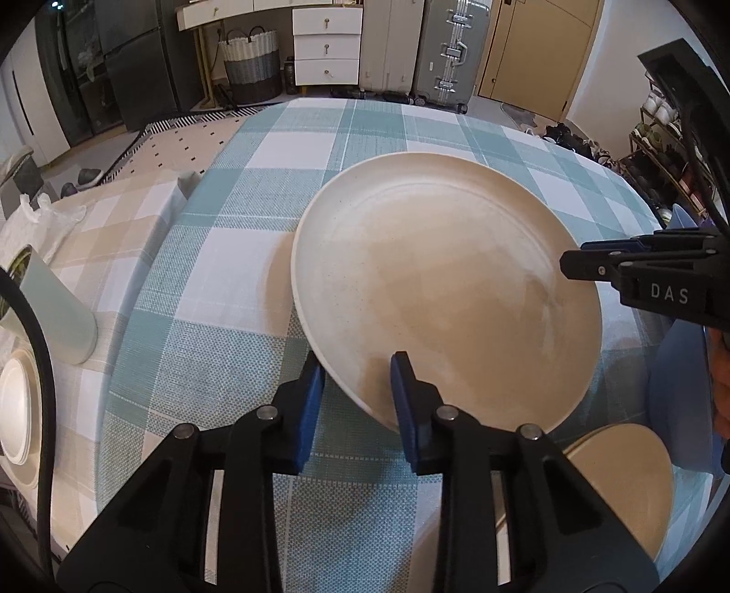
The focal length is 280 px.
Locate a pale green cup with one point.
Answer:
(59, 315)

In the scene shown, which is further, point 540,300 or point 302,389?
point 540,300

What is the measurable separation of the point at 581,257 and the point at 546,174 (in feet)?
0.759

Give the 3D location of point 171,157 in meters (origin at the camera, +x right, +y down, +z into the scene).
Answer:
(-0.945, -0.647, 1.079)

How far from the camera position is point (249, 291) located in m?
0.166

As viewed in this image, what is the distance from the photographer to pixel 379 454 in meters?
0.123

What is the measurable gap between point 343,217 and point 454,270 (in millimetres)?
75

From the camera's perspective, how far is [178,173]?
1.256 feet

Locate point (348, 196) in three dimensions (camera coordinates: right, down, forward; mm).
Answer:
(-5, -55, 167)

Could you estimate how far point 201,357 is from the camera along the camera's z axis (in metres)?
0.142

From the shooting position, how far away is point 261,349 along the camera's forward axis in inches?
5.83

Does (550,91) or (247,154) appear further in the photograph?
(550,91)

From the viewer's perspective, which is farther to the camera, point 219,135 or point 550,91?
point 550,91

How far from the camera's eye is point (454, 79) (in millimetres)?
1181

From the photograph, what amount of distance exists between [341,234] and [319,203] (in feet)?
0.073

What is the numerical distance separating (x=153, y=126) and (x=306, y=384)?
2.189 meters

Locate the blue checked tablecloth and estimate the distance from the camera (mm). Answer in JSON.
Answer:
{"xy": [256, 256], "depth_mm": 180}

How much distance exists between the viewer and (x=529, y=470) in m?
0.045

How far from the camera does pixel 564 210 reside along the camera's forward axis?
0.778 feet

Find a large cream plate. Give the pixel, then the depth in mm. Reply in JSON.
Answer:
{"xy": [447, 288], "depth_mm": 157}
